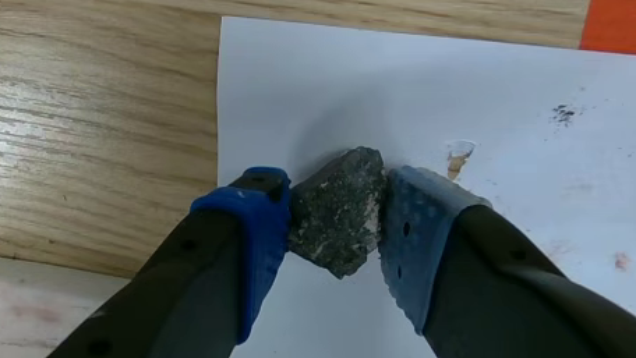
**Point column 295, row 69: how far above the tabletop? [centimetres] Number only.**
0.0

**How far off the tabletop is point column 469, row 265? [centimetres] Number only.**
2.1

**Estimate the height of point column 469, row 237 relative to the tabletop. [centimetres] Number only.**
1.8

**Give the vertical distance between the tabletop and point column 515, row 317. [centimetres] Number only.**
3.4

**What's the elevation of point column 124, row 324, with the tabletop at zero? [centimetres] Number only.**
5.1

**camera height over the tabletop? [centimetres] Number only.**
11.1

